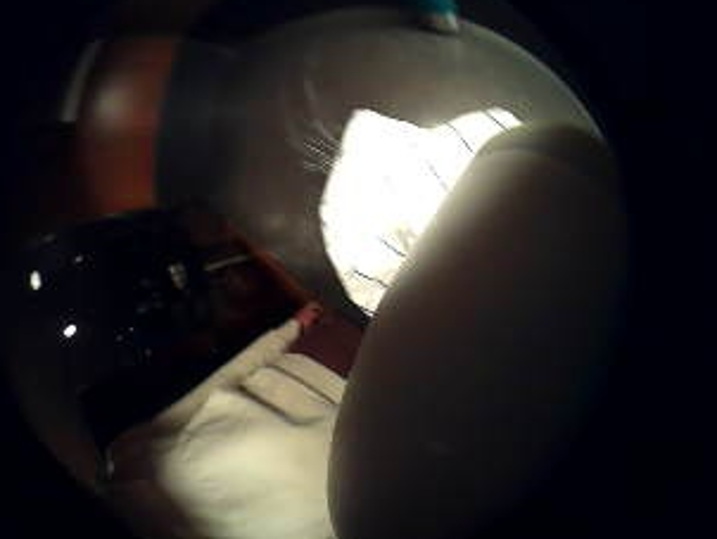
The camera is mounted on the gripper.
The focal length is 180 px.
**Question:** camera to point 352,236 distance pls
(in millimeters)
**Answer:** 252 mm

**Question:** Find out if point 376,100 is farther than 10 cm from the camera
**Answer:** yep

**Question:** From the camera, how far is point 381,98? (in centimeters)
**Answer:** 21.4 cm

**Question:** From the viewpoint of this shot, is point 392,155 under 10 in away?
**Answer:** yep

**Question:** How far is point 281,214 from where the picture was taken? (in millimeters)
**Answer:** 372 mm

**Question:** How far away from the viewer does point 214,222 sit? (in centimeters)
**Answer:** 166.4 cm

